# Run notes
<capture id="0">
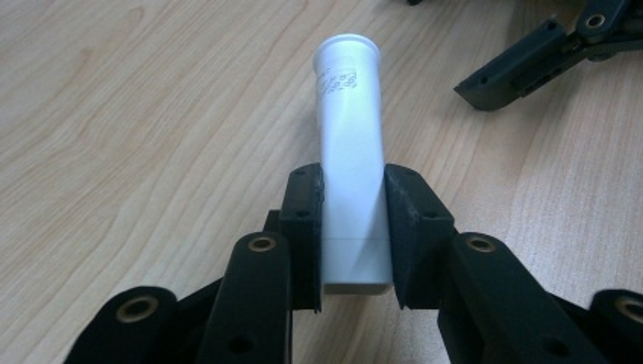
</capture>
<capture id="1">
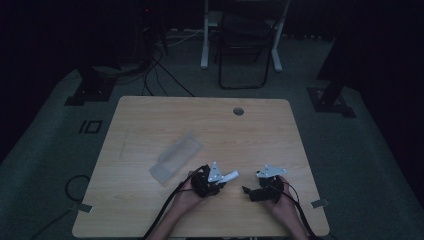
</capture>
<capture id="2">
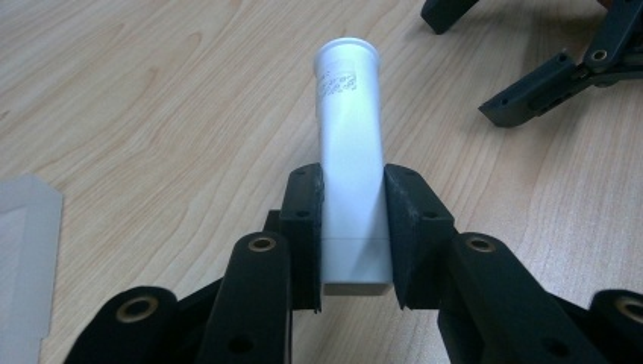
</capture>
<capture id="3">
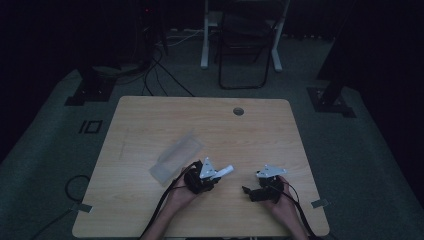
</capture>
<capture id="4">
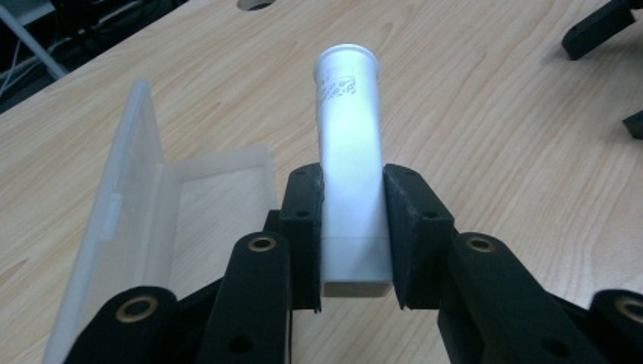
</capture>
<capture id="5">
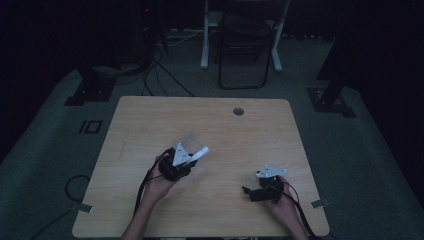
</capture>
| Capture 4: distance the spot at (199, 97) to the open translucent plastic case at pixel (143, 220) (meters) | 0.142 |
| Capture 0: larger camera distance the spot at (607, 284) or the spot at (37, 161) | spot at (37, 161) |
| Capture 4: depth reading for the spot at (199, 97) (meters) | 0.292 |
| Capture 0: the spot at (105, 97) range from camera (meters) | 0.170 |
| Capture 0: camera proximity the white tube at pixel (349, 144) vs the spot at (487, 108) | white tube at pixel (349, 144) |
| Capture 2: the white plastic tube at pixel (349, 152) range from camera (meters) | 0.094 |
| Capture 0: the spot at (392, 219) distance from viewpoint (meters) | 0.087 |
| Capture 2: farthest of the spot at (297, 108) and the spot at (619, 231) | spot at (297, 108) |
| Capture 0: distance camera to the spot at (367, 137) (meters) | 0.094 |
